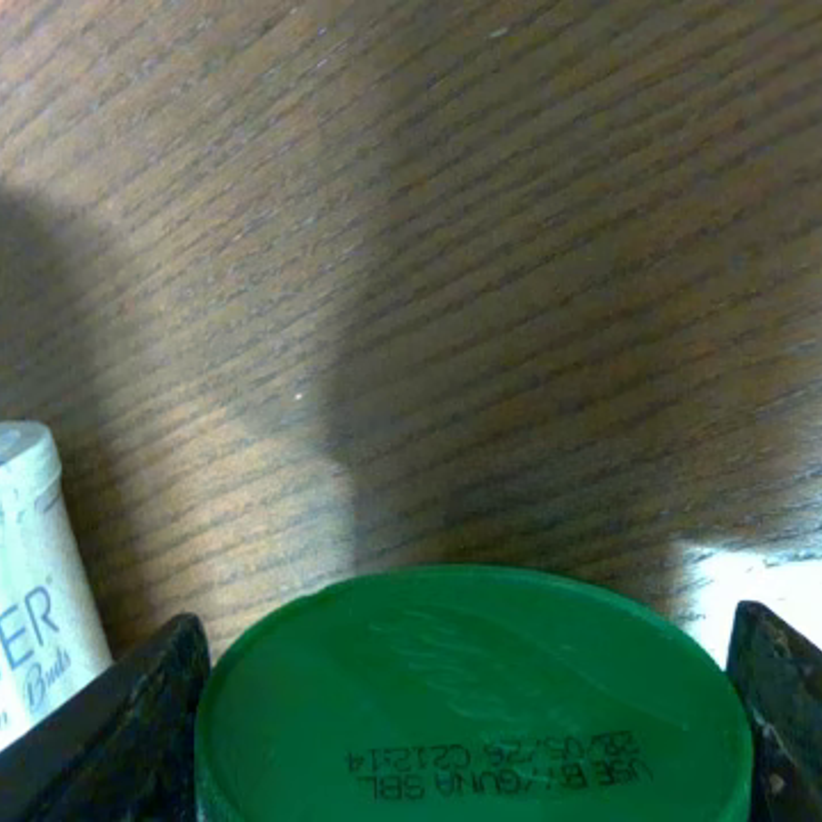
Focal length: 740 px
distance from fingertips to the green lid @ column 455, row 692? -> The separation between the fingertips and the green lid @ column 455, row 692 measures 12 millimetres.
